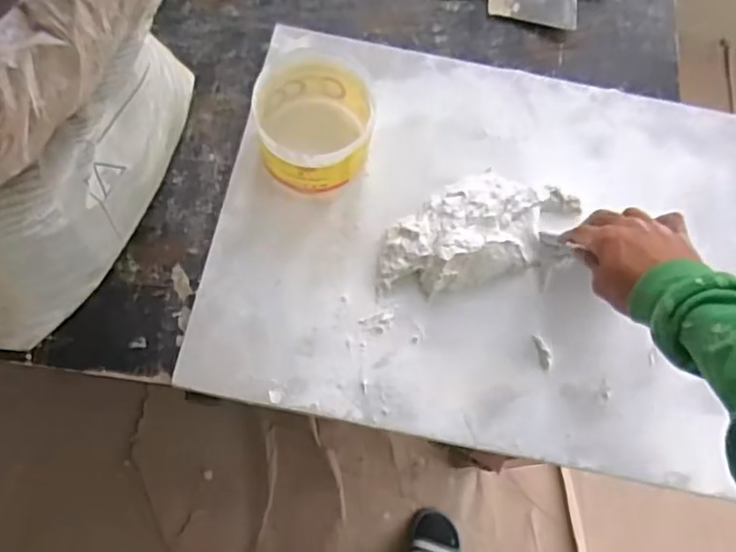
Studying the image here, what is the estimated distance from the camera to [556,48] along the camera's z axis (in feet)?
2.414

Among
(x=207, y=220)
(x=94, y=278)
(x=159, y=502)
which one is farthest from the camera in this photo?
(x=159, y=502)

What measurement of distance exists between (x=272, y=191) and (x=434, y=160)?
0.564 ft

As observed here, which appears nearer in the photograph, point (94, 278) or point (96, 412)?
point (94, 278)

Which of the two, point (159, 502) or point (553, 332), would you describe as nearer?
point (553, 332)

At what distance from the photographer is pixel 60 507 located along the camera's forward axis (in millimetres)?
1271

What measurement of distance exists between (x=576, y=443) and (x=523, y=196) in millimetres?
244

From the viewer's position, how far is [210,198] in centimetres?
64.7

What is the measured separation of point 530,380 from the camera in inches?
23.97

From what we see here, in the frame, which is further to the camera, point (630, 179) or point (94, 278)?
point (630, 179)

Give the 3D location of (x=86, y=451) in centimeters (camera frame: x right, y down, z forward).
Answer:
(-58.2, 36.4, 129.5)

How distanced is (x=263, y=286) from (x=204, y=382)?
0.349ft

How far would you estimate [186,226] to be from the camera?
0.635 metres

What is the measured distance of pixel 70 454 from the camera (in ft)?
4.218

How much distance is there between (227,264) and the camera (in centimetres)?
61.6

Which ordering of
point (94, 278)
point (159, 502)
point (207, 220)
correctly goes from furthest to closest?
point (159, 502) > point (207, 220) > point (94, 278)

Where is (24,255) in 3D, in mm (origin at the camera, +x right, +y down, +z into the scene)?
(-260, -16, 471)

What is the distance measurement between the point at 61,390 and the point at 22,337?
0.776 meters

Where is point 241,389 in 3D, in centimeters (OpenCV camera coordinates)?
(-11.6, 10.4, 57.8)

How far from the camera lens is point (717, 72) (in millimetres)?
1763

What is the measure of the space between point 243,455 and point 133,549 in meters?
0.283

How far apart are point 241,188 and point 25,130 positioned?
27.9 centimetres

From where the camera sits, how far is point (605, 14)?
0.755 metres
